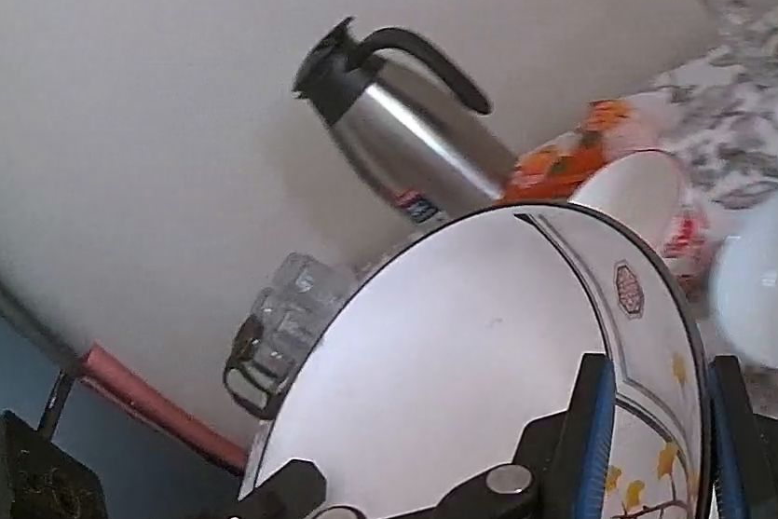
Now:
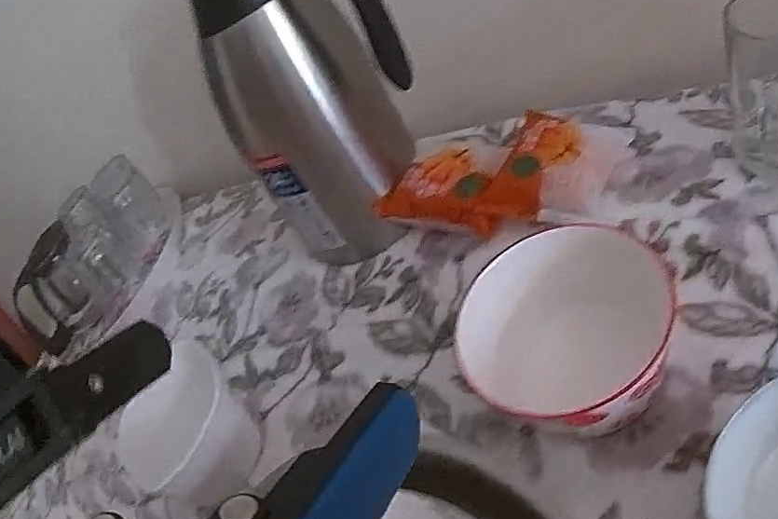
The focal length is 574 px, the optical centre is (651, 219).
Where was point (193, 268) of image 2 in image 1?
hidden
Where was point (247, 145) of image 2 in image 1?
[387, 190]
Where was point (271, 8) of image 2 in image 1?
[372, 90]
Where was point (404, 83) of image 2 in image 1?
[485, 109]
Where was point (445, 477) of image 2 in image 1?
hidden
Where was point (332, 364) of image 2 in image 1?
hidden
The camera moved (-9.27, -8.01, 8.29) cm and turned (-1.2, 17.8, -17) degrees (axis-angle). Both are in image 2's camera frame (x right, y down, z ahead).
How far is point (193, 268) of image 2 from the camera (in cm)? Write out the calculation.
Same point in image 1: hidden, so can't triangulate
Depth: about 44.5 cm
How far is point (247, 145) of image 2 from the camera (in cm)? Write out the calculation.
Same point in image 1: (387, 190)
Lens distortion: too large to triangulate
Depth: about 32.8 cm
